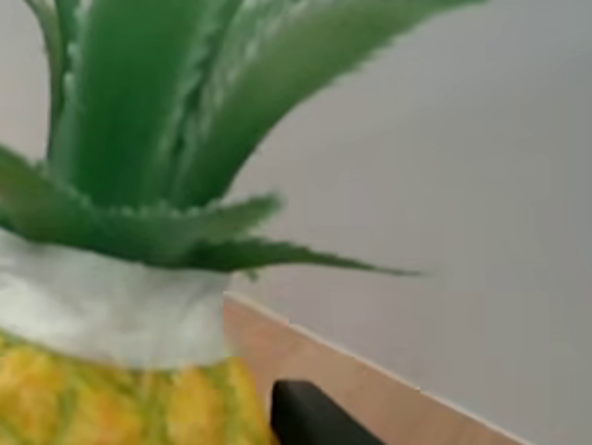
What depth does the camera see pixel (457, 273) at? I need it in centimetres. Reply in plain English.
Around 35.4 cm.
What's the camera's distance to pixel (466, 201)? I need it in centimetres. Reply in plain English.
32.9 cm.
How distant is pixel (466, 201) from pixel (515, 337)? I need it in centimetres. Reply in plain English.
About 6.9 cm, straight-line.
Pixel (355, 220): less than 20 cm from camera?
nope
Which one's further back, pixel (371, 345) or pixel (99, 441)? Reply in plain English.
The farther one is pixel (371, 345).
